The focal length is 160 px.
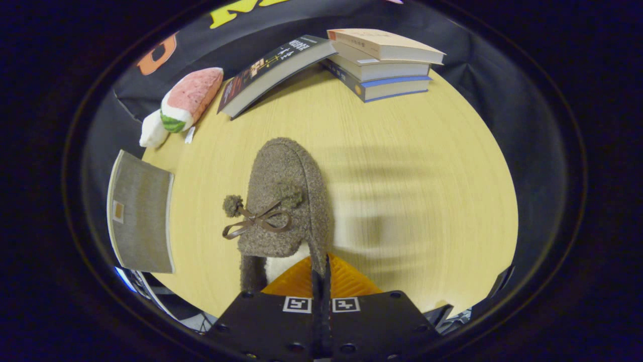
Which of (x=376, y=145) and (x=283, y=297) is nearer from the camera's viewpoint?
(x=283, y=297)

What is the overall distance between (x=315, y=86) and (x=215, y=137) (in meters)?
0.246

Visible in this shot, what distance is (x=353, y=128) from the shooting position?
23.0 centimetres

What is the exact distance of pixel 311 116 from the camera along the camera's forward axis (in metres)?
0.249

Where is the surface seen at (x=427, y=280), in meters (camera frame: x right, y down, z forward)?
(0.131, 0.143, 0.139)

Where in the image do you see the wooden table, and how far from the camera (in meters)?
(402, 166), 0.200 meters

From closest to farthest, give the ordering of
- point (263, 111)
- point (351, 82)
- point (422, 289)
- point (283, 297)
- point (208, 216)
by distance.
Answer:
1. point (283, 297)
2. point (422, 289)
3. point (208, 216)
4. point (351, 82)
5. point (263, 111)

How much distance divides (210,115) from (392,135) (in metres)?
0.440

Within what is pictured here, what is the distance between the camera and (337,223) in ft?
0.602

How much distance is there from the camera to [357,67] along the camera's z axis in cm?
18.2

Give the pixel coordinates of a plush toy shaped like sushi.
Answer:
(183,103)

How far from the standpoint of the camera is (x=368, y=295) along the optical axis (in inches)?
2.61

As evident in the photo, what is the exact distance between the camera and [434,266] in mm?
145

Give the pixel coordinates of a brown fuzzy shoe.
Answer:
(283, 201)

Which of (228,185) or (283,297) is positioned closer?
(283,297)

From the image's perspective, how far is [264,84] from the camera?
225mm

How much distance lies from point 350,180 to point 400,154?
0.278ft

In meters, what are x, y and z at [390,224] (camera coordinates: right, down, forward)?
(0.076, 0.055, 0.175)

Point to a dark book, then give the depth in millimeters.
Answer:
(274,70), 202 millimeters

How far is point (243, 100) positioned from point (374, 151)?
264 mm

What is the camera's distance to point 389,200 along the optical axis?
186 mm
